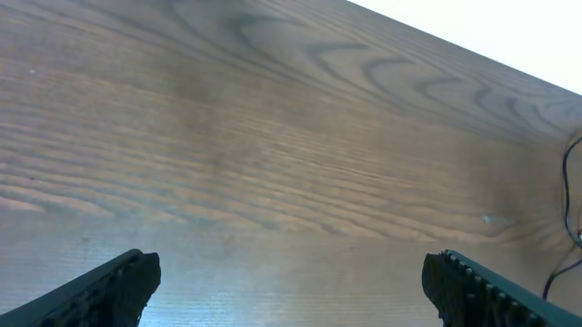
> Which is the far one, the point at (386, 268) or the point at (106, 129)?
The point at (386, 268).
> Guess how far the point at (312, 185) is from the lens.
Around 15 inches.
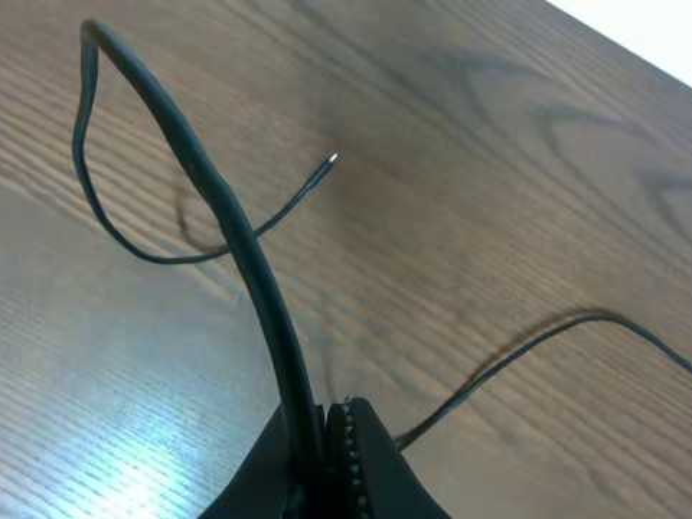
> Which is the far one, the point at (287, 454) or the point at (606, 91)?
The point at (606, 91).
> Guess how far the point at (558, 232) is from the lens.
Around 15 inches.
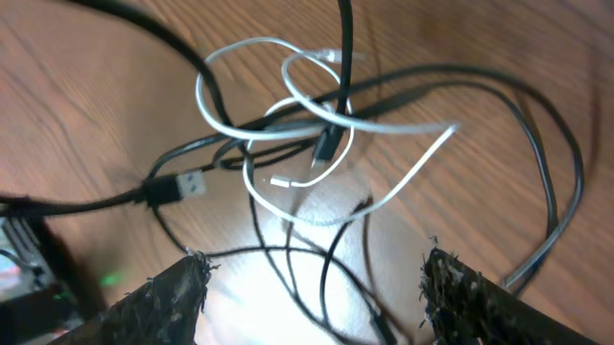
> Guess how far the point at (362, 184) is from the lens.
Around 12 inches.
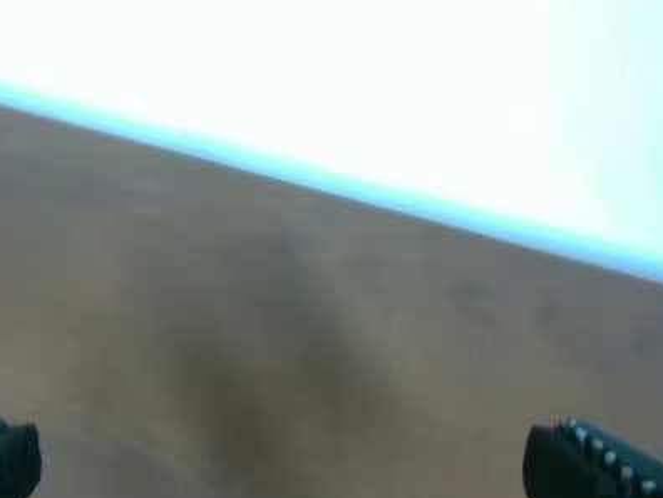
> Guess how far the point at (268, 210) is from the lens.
Around 24 inches.
